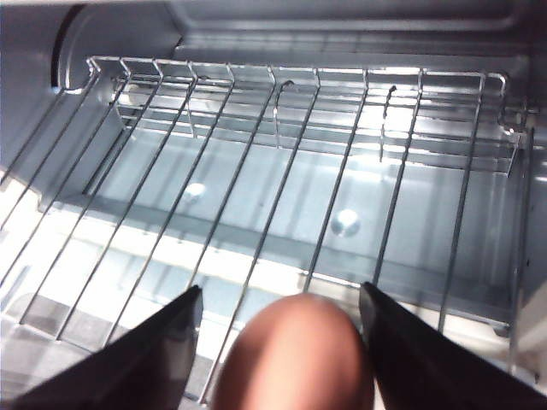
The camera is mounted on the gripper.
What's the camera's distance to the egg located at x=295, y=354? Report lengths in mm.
roughly 93mm

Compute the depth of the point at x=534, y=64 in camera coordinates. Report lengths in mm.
roughly 220mm

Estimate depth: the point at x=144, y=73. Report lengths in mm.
roughly 269mm

